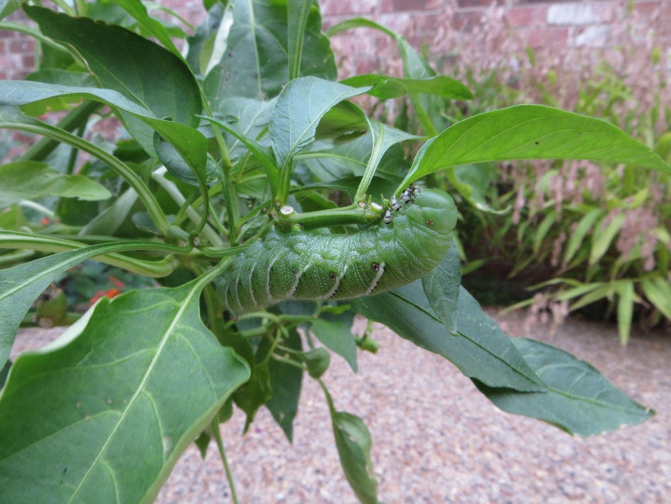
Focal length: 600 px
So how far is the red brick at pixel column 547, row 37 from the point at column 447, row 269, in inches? 91.8
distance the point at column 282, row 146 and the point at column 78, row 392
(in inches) 7.6
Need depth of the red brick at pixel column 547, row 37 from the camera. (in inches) 95.3
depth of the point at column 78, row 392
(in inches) 13.0
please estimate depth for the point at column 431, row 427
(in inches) 64.3
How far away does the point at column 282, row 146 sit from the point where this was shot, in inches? 15.6
